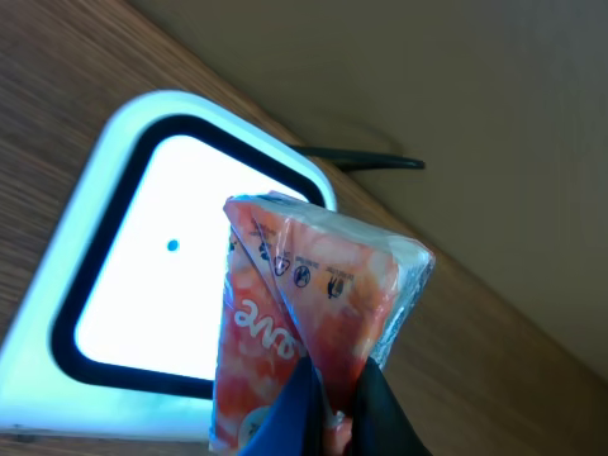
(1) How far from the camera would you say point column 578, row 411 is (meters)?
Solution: about 0.503 meters
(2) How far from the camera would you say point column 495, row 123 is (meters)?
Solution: about 0.209 meters
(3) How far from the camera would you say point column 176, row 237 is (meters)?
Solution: about 0.131 meters
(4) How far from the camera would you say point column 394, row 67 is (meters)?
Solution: about 0.199 meters
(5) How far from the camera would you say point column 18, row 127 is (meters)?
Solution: about 0.181 meters
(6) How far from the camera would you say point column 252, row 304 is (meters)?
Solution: about 0.095 meters
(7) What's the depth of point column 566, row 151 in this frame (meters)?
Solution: about 0.210 meters
